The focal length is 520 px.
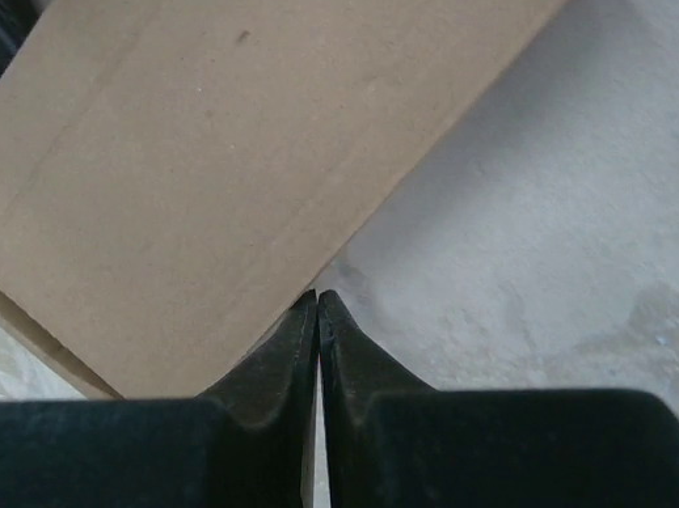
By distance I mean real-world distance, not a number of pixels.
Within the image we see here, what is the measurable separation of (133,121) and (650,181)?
154 mm

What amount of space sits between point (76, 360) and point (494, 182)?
0.443 feet

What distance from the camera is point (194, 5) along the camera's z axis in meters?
0.116

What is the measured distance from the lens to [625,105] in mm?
160

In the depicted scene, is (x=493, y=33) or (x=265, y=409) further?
(x=493, y=33)

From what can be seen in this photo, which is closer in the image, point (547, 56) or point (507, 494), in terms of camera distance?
point (507, 494)

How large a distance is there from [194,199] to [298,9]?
0.050m

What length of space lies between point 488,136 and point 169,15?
0.101 m

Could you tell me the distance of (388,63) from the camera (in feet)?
0.376

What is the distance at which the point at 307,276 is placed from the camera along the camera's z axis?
126 mm

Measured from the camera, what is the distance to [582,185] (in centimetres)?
16.6

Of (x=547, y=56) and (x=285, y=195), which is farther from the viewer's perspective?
(x=547, y=56)

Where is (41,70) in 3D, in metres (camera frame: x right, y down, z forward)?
(-0.073, -0.045, 0.122)

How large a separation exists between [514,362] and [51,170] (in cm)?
15.5

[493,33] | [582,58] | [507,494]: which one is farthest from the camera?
[582,58]

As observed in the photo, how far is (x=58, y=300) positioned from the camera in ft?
0.435

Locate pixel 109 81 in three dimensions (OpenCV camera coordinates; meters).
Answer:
(-0.056, -0.042, 0.121)

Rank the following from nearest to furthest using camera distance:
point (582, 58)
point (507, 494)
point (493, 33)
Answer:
point (507, 494) < point (493, 33) < point (582, 58)

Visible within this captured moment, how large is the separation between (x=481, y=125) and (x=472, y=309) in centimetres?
6.1

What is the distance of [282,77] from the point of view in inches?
4.62

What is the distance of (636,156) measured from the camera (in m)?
0.163

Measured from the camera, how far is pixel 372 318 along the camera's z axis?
0.590ft

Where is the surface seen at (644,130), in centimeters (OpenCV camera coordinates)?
(9.4, -3.8, 16.1)
